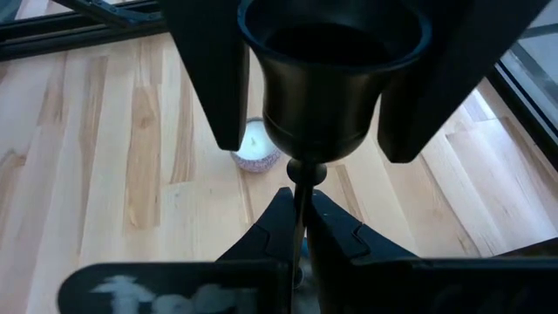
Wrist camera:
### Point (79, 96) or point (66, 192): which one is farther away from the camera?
Point (79, 96)

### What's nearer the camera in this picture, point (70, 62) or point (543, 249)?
Point (543, 249)

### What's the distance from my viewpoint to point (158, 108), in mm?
About 394 millimetres

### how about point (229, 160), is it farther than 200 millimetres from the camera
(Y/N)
Y

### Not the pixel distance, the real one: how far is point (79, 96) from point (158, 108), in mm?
About 129 millimetres

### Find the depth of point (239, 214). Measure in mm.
About 314 millimetres

